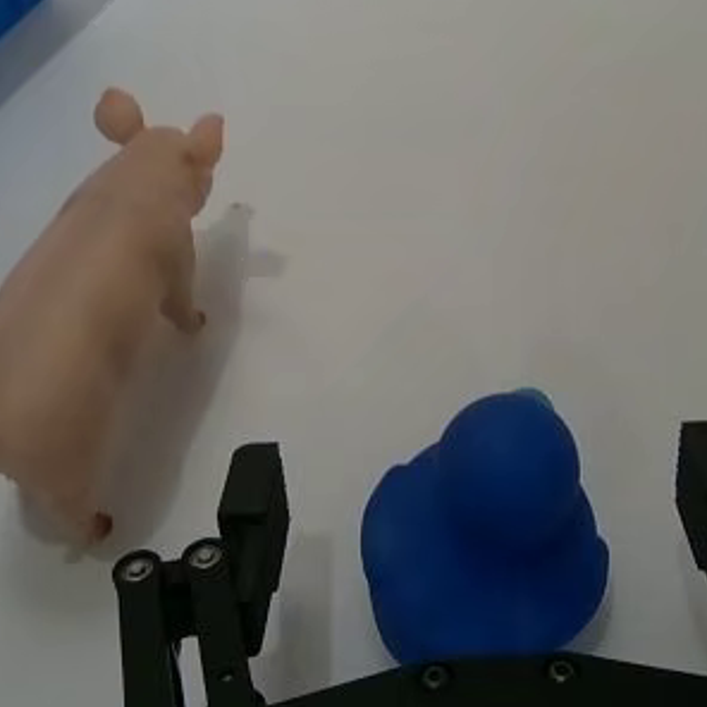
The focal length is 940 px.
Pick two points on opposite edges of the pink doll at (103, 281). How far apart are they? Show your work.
True size ≈ 7.9 cm
Endpoints: (13, 481), (174, 127)
Size in pixels = √((174 − 13)² + (481 − 127)²) = 389 px
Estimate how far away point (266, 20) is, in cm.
29.9
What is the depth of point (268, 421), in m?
0.21
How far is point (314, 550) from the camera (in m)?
0.19
